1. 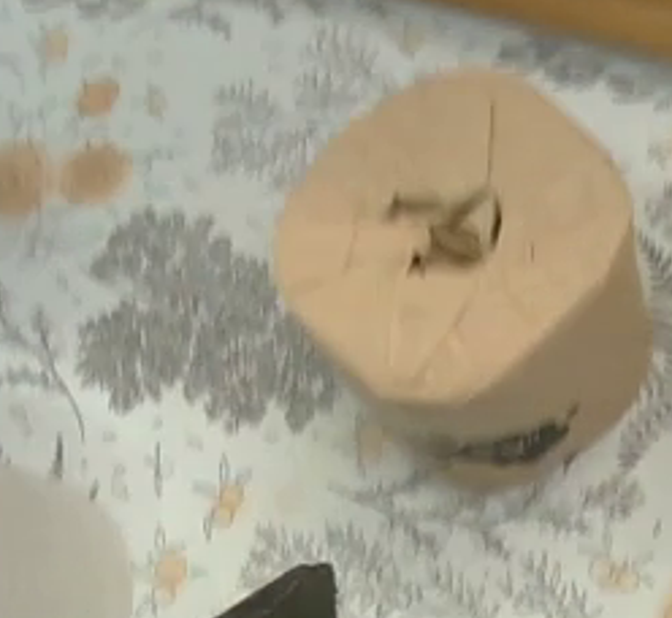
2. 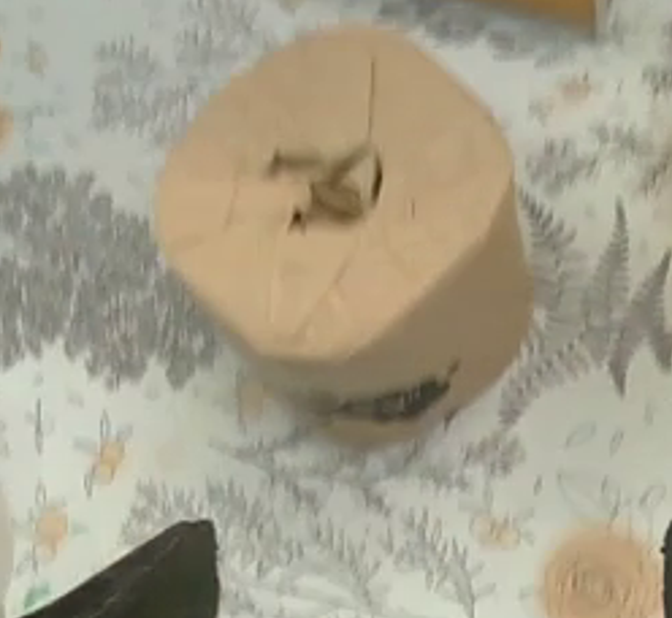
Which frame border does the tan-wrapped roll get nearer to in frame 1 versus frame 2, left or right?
Right.
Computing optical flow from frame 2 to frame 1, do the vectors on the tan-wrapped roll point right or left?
Right.
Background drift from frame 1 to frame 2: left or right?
Left.
